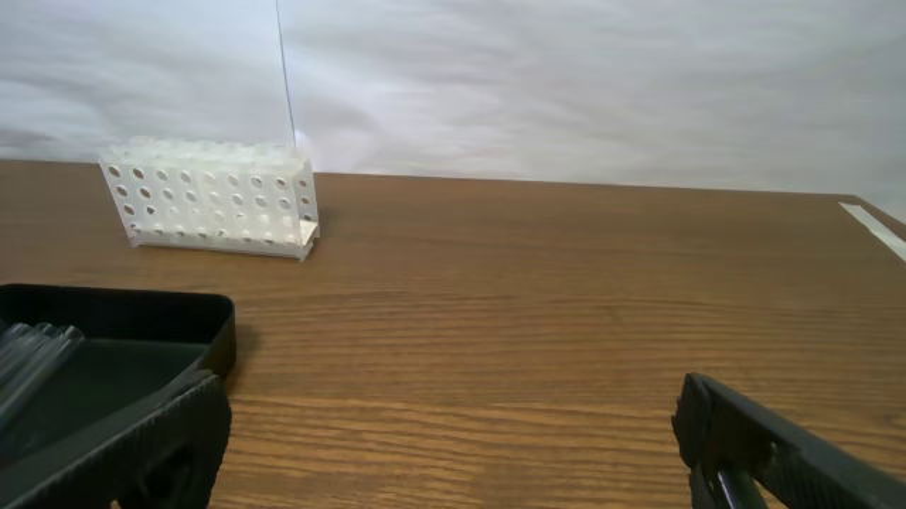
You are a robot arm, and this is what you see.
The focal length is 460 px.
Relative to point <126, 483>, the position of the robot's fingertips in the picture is higher.
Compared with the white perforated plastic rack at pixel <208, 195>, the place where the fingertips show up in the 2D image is lower.
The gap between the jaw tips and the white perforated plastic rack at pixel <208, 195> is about 42.4 cm.
